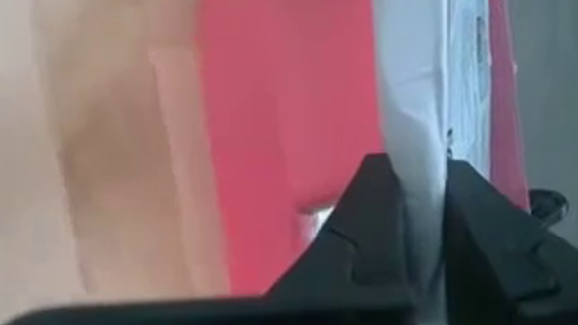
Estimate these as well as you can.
The white packet @ (417, 47) — depth? Tell me briefly. 3.4 in from the camera.
The surface at (417, 128) is how far from the camera? Tell me briefly. 3.4 in or so.
What is the depth value of the surface at (187, 124)? Tell me briefly. Looks like 11.3 in.
Guess how far the surface at (577, 175) is from the lens. Tell me briefly. Roughly 90.5 in from the viewpoint.
